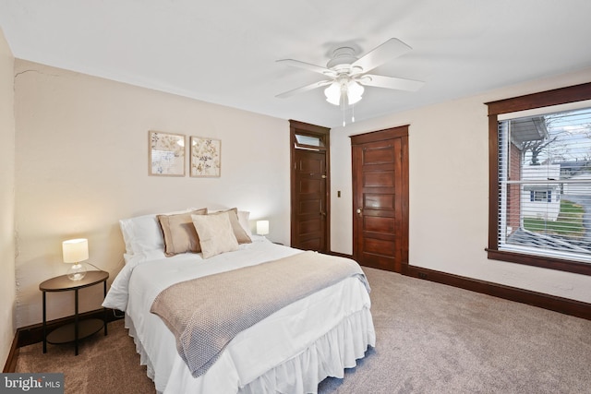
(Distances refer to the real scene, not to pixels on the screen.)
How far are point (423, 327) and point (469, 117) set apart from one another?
8.51ft

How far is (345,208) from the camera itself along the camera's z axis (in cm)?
475

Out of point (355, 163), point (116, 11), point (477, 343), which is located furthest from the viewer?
point (355, 163)

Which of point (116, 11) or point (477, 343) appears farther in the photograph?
point (477, 343)

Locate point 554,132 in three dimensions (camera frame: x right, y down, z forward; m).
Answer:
(2.75, -0.69, 2.78)

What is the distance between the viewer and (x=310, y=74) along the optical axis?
2.62m

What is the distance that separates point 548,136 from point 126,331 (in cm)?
474

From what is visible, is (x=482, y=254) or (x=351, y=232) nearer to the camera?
(x=482, y=254)

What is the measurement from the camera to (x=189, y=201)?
3254 mm

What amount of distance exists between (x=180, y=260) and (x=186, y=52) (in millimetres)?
1802

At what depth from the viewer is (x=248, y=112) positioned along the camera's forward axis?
12.6ft

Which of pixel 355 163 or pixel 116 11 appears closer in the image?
pixel 116 11

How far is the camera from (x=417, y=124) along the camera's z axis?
3.81 meters

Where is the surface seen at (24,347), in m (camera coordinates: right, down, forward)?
(-2.29, 1.27, 2.21)

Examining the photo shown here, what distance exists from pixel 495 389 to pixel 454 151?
2681 mm

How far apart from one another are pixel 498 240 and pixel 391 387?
241 centimetres

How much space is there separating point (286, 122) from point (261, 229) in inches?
72.6

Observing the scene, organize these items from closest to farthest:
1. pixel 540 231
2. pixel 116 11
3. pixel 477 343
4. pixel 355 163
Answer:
pixel 116 11
pixel 477 343
pixel 540 231
pixel 355 163

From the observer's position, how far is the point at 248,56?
2.31 m

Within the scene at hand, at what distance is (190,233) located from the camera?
262 cm

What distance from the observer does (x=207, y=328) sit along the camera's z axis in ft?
4.20

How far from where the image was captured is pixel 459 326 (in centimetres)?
251

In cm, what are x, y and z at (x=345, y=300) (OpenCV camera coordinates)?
(38, 79, 199)
